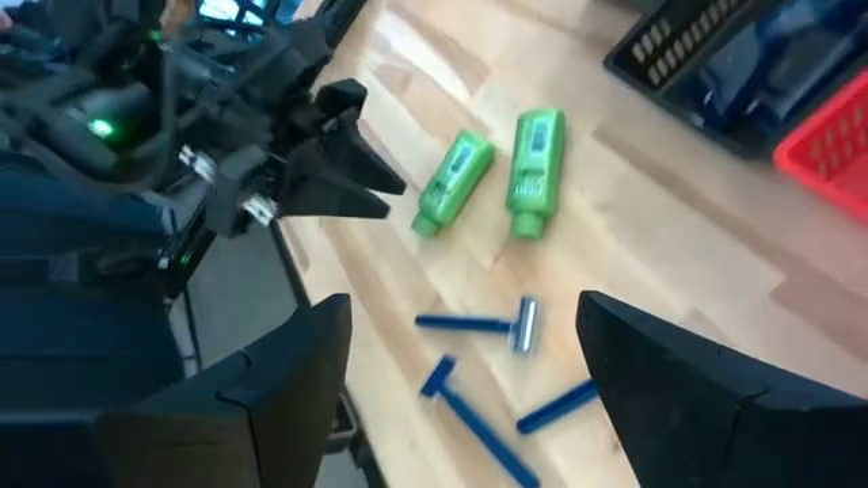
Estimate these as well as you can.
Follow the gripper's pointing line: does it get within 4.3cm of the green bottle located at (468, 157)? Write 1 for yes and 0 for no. 1
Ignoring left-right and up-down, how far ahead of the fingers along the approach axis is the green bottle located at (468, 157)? 0.274m.
